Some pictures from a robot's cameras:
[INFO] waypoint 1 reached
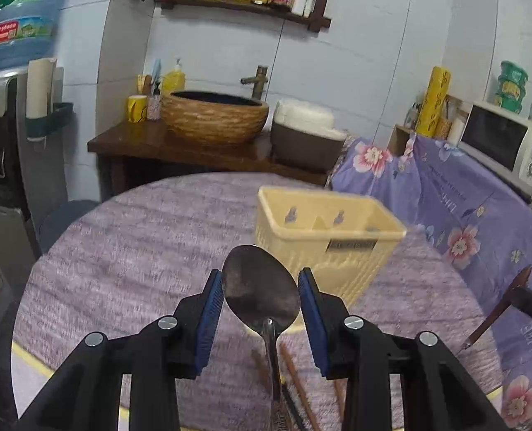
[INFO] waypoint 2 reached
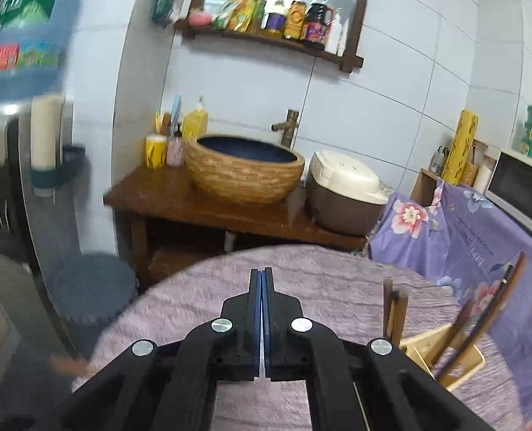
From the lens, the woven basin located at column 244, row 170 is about 62 centimetres away.
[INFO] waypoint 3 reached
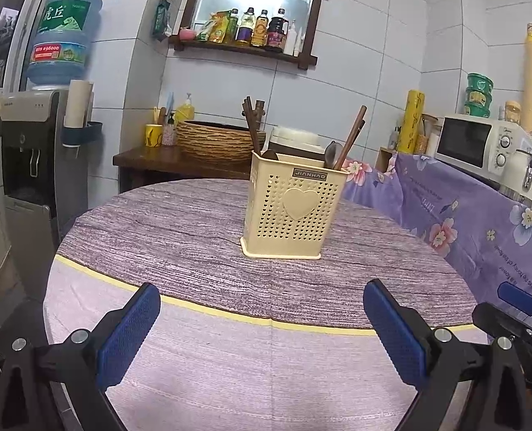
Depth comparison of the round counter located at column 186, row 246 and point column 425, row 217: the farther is point column 425, row 217.
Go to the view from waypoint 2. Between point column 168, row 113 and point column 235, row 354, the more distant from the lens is point column 168, row 113.
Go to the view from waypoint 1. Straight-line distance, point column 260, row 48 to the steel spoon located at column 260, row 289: 112 centimetres.
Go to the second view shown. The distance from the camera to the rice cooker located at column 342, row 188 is 61 centimetres.
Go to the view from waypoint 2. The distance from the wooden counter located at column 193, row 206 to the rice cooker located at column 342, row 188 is 39 centimetres.
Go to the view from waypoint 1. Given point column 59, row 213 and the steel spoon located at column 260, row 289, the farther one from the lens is point column 59, row 213.
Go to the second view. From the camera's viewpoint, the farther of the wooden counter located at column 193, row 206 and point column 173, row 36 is point column 173, row 36.
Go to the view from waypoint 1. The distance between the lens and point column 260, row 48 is 93 centimetres.
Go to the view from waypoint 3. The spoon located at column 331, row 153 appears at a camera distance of 40 centimetres.
